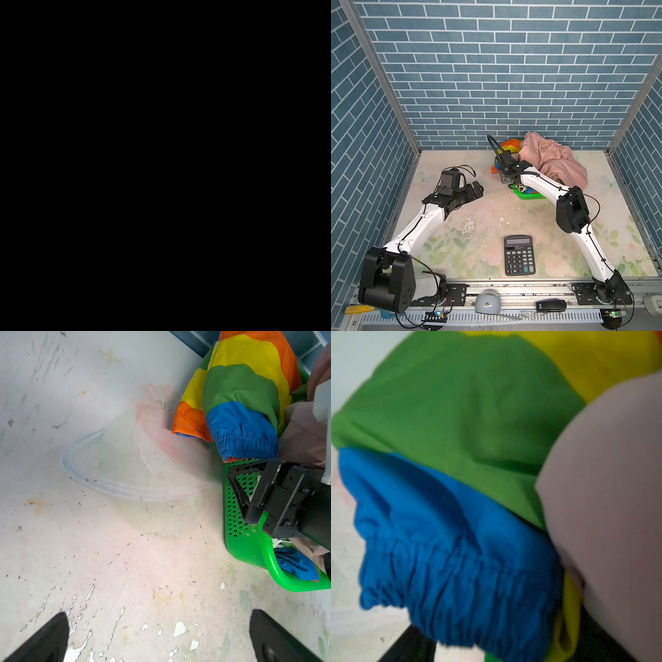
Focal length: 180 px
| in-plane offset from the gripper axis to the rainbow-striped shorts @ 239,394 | Right by 10.5 centimetres, then up by 10.5 centimetres |
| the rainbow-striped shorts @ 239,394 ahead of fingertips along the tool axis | 21.0 centimetres |
